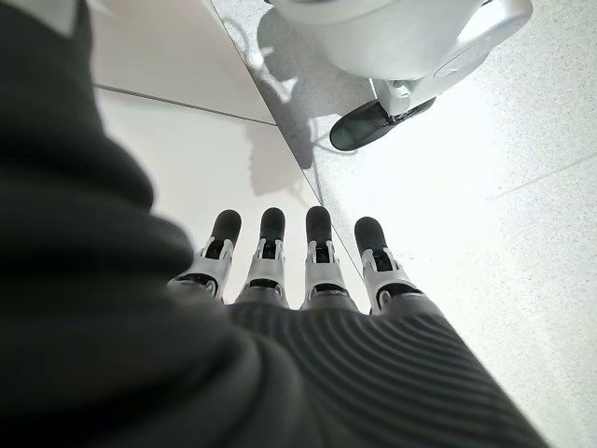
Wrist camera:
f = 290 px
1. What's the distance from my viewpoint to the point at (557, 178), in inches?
about 20.2 inches
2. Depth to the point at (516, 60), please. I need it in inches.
about 19.5 inches
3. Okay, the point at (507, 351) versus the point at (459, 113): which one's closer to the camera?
the point at (459, 113)
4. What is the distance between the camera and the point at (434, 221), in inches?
about 23.5 inches
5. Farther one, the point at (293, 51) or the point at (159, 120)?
the point at (293, 51)
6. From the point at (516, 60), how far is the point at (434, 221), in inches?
about 11.8 inches
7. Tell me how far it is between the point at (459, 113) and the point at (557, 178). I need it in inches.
about 7.7 inches
